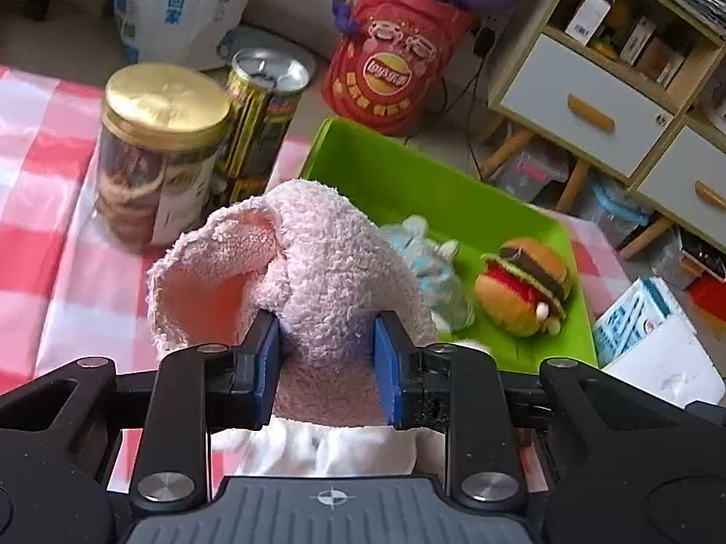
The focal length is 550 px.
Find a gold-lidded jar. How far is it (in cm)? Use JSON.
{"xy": [163, 114], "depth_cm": 31.6}
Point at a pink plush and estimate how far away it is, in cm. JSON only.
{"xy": [293, 251], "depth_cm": 14.0}
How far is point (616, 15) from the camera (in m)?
1.051
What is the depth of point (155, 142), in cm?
31.0
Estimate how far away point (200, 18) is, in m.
1.077
